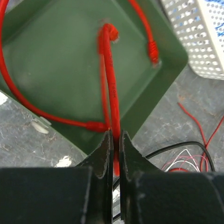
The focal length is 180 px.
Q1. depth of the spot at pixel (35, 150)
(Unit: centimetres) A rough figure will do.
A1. 24 cm

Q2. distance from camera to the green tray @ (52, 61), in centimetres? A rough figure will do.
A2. 23 cm

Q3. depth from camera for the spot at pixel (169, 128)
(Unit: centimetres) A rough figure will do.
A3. 33 cm

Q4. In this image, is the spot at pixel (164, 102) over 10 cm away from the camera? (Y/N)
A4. Y

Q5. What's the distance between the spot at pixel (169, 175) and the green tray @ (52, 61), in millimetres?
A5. 233 mm

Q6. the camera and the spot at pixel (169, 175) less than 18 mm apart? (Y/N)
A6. N

